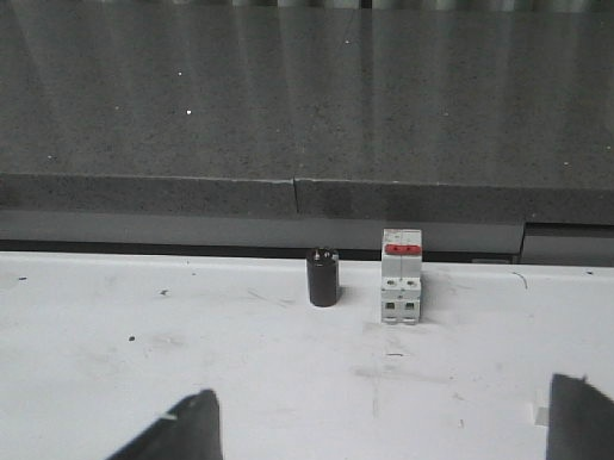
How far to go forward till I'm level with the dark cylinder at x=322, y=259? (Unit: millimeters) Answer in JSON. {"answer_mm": 405}
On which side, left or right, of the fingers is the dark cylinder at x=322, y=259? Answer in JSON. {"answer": "left"}
